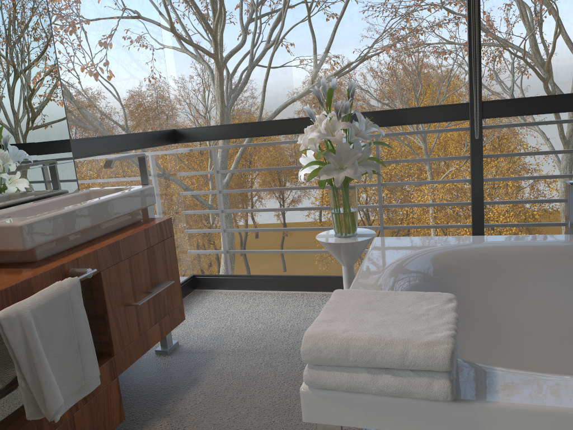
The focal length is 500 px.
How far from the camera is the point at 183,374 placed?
2.23 m

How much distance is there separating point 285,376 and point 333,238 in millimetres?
706

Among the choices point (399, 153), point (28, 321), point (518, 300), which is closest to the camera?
point (28, 321)

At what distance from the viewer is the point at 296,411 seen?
1.88 metres

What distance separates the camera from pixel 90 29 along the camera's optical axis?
4.58 meters

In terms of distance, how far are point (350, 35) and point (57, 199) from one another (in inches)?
136

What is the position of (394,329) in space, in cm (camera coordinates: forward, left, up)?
(106, -23, -25)

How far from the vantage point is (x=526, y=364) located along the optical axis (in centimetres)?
188

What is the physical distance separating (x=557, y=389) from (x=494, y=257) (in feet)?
3.48

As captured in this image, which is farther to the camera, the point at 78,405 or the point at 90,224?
the point at 90,224

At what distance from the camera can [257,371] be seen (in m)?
2.20

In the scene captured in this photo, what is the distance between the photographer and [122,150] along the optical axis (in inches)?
105

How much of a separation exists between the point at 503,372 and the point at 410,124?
1.88 metres

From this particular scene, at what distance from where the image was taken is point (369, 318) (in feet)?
3.70

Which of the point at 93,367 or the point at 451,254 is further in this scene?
the point at 451,254

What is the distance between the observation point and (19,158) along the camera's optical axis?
196 cm

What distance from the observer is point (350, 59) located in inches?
186

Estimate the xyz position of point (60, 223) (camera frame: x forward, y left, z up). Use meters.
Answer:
(1.64, 0.75, -0.04)

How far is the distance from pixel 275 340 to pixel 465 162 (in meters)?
33.3

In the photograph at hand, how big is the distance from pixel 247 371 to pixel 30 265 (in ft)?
3.46

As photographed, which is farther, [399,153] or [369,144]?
[399,153]

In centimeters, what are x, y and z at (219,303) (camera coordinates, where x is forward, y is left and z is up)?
(308, 42, -58)

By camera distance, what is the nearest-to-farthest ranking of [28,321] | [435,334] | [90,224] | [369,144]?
[435,334] → [28,321] → [90,224] → [369,144]
